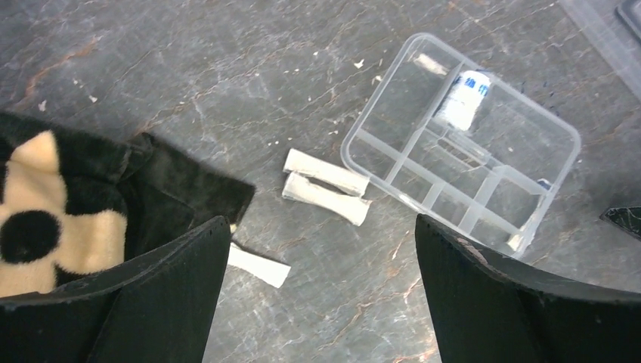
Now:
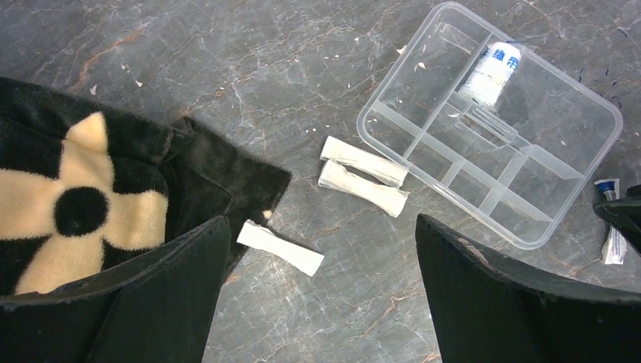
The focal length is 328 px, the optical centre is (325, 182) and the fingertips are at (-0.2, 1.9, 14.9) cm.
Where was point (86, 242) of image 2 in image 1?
[36, 268]
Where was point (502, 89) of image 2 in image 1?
[474, 114]
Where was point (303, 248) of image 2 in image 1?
[269, 260]
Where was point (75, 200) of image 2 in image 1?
[22, 225]
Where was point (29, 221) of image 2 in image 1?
out of view
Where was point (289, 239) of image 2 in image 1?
[255, 252]
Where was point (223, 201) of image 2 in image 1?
[186, 217]
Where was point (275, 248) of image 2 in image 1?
[241, 262]
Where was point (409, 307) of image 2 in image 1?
[375, 312]
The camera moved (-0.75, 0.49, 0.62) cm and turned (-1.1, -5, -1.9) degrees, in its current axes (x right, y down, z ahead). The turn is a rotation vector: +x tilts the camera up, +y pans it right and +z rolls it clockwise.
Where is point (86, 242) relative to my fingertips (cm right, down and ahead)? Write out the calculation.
In image 1: (36, 268)
Lens distortion: small
Corrected for the turn = (36, 268) rotated by (1.1, 5, 1.9) degrees = (82, 247)
Shift in y = 247 - 242 = 5 px, too small to triangulate
Depth: about 20.2 cm
Right of the camera: about -14.9 cm
Down from the camera: about 3.7 cm
From the fingertips = (right, down, depth) - fingertips = (-14.9, 3.7, 20.2) - (-0.2, 1.9, 14.9) = (-14.7, 1.8, 5.3) cm
Between the fingers? no
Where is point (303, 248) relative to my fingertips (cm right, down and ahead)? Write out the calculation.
In image 1: (269, 260)
Lens distortion: small
Corrected for the turn = (269, 260) rotated by (1.1, 5, 1.9) degrees = (296, 251)
Shift in x = 296 - 303 = -7 px, too small to triangulate
Depth: about 31.4 cm
Right of the camera = (x - centre x) * depth / focal length = (303 - 325) * 31.4 / 328 = -2.1 cm
Down from the camera = (y - centre y) * depth / focal length = (248 - 182) * 31.4 / 328 = 6.3 cm
From the fingertips = (right, down, depth) - fingertips = (-2.1, 6.3, 31.4) - (-0.2, 1.9, 14.9) = (-1.9, 4.4, 16.5) cm
Between the fingers? no
